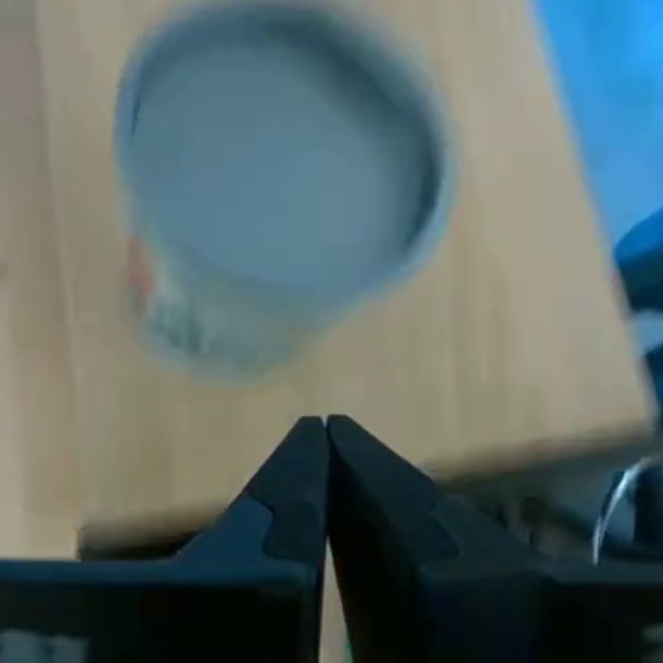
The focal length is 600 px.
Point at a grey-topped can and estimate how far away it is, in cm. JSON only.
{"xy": [277, 175], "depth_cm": 11.7}
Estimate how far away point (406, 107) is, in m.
0.12
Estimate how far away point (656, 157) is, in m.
1.54
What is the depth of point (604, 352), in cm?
21.2
